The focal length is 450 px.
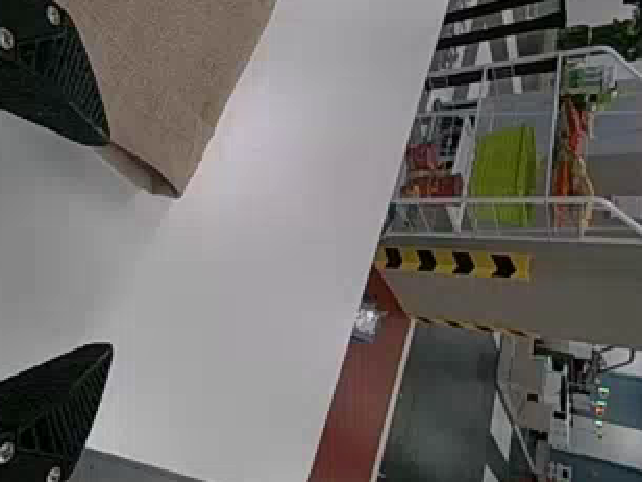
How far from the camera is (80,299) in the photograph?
27.7cm

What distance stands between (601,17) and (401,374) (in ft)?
27.457

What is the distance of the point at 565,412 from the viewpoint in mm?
9659

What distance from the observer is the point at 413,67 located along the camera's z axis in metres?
0.772

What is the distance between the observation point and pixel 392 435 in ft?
10.172

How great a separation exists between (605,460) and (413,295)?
1015.4cm

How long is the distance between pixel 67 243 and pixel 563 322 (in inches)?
107.84

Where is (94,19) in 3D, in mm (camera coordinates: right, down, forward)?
(-136, -133, 261)

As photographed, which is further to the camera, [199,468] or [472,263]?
[472,263]

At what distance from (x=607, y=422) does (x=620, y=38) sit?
7.968m

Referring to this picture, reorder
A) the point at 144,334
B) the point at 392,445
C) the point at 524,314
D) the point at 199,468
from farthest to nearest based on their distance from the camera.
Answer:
the point at 392,445 → the point at 524,314 → the point at 199,468 → the point at 144,334

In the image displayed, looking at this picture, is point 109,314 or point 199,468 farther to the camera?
point 199,468

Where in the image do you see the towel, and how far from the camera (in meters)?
(169,97), 0.289 meters

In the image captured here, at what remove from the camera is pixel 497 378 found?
633.4 centimetres

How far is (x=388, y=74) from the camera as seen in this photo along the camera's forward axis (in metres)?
0.687

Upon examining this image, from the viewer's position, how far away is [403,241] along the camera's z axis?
2522mm

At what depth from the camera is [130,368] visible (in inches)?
12.31

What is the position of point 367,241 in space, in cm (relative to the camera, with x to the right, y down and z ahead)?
(6.4, 0.0, 64.8)
